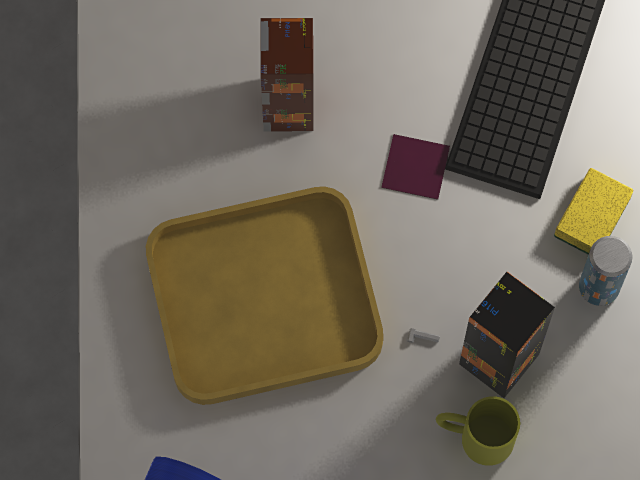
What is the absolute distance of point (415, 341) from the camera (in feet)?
10.204

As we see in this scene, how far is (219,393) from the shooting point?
3.061 metres

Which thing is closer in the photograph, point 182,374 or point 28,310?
point 182,374

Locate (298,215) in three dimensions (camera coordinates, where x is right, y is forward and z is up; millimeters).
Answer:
(-28, 3159, 32)

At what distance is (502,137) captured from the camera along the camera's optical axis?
317.9cm

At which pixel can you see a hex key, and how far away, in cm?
(421, 335), 310.4 cm

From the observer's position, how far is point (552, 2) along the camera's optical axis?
3.242 meters

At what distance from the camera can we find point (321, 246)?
314.6 cm

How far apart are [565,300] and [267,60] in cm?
49.7

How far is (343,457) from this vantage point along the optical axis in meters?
3.063

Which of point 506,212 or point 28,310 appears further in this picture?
point 28,310

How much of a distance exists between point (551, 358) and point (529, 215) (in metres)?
0.194

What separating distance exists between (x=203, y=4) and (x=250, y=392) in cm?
54.2

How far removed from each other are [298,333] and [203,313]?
124 mm

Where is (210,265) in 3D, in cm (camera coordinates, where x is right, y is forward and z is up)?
(-14.1, 313.8, -3.3)

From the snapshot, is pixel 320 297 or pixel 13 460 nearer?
pixel 320 297

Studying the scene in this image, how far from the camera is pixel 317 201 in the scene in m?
3.165

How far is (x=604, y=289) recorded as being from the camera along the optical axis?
3.053 m

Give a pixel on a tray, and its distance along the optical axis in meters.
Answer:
[264, 295], 3.126 meters
